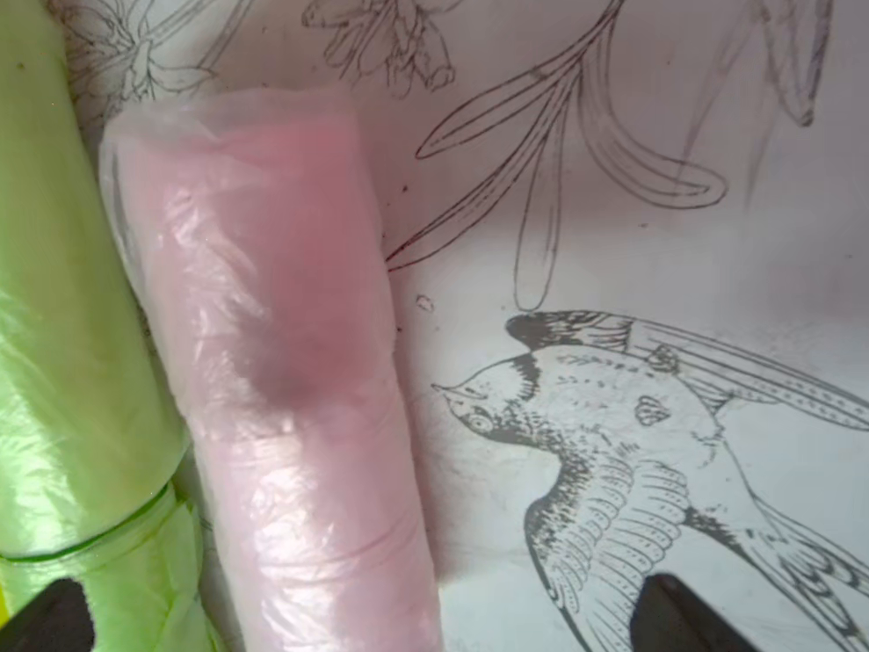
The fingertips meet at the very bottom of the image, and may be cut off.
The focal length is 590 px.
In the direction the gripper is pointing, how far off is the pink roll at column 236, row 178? Roughly 5.2 cm.
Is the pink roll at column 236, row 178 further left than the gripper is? Yes.
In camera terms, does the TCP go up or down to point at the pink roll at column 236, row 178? Needs to go up.
